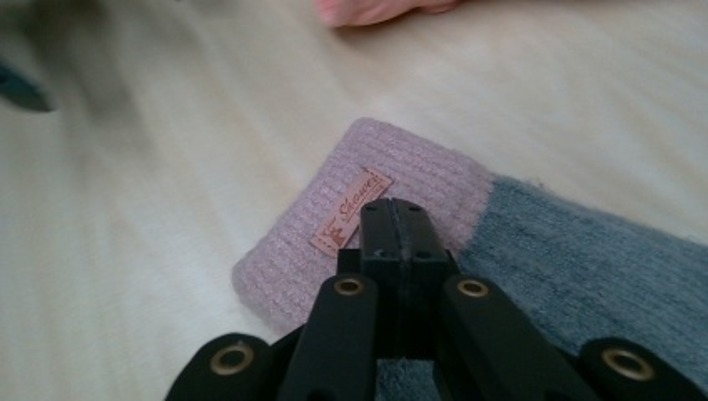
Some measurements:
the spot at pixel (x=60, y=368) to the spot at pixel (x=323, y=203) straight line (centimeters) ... 11
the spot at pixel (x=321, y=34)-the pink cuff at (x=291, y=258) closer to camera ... pink cuff at (x=291, y=258)
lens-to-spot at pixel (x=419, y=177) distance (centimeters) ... 13
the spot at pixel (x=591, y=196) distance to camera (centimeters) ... 12
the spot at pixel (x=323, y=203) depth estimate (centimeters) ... 14
